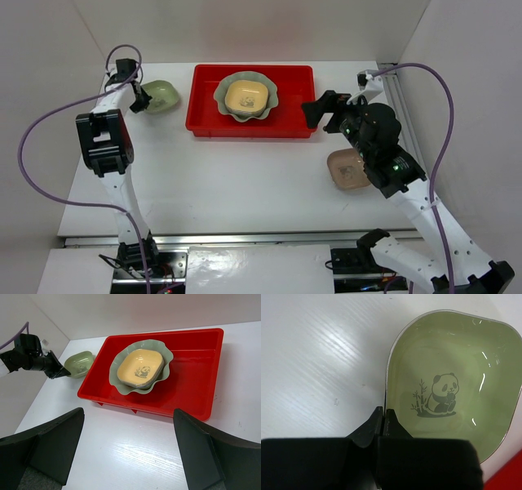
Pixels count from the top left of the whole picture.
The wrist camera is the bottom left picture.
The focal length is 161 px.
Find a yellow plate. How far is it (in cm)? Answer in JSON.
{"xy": [141, 367], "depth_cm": 56.9}
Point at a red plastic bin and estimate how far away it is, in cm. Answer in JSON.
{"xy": [196, 375], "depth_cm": 50.1}
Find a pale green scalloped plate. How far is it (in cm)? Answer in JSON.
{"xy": [162, 355], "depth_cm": 52.8}
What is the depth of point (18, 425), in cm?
74.7
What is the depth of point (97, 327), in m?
0.782
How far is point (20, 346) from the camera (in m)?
0.517
